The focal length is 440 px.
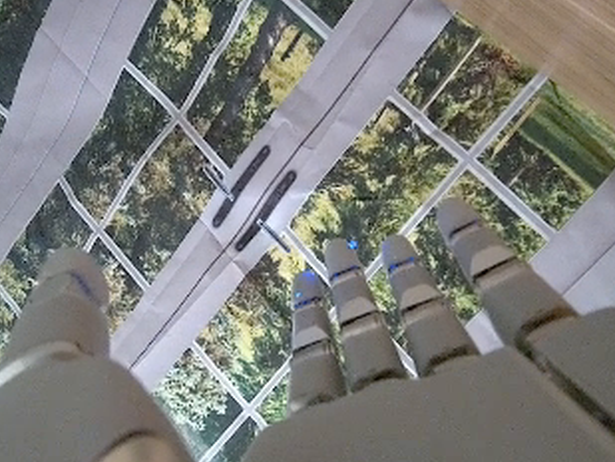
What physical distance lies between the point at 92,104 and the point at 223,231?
0.29 metres

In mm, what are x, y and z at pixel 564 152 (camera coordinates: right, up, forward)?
(270, 74, 484)

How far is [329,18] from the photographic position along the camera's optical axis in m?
0.55

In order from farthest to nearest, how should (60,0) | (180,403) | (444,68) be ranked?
(60,0), (180,403), (444,68)

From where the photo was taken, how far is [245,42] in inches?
23.11

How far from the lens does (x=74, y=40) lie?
2.189 ft

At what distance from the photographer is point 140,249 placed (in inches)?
24.72

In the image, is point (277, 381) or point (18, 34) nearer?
point (277, 381)

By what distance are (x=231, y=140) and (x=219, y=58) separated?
10.2 cm

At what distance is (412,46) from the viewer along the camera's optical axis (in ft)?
1.72

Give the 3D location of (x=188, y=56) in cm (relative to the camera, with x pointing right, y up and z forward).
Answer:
(-16.4, 21.5, 61.5)

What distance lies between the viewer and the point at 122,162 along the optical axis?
2.109ft

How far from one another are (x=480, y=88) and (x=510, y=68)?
34mm

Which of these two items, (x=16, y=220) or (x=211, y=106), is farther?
(x=16, y=220)

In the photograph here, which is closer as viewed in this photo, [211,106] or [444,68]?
[444,68]

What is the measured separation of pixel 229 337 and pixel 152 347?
122mm

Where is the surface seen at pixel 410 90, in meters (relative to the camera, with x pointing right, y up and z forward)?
(0.118, 0.146, 0.526)

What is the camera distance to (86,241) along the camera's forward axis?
656 mm

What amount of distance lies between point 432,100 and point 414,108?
0.02 meters

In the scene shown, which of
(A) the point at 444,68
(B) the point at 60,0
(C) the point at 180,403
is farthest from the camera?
(B) the point at 60,0

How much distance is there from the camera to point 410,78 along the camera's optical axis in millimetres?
526

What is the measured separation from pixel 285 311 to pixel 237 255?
0.09m

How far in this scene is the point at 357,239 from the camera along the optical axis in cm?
53.5
